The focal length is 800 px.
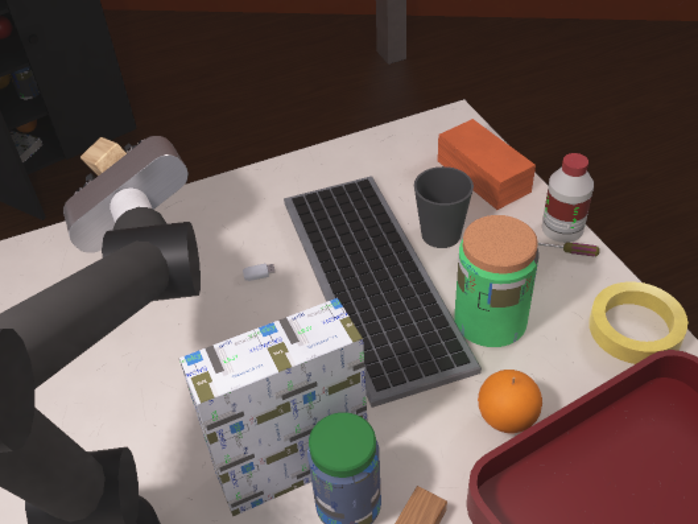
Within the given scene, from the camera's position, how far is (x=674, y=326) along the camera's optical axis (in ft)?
2.970

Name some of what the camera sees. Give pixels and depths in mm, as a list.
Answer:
- cup (442, 217): 992 mm
- keyboard (380, 291): 977 mm

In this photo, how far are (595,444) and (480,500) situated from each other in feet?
0.518

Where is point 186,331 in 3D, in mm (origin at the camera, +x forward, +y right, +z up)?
(965, -195, -84)

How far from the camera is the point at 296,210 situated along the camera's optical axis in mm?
1087

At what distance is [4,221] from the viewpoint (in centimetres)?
245.2

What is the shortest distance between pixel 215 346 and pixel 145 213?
174 mm

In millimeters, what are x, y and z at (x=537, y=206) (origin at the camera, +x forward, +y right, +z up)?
(1090, 256, 75)

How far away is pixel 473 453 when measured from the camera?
32.78 inches

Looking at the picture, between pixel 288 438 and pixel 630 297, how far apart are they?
458 millimetres

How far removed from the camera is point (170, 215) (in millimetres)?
1112

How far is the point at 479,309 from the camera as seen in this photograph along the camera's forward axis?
88.1cm

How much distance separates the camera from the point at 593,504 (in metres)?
0.784

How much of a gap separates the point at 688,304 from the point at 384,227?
4.424 ft

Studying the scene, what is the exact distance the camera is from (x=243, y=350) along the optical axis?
2.270ft
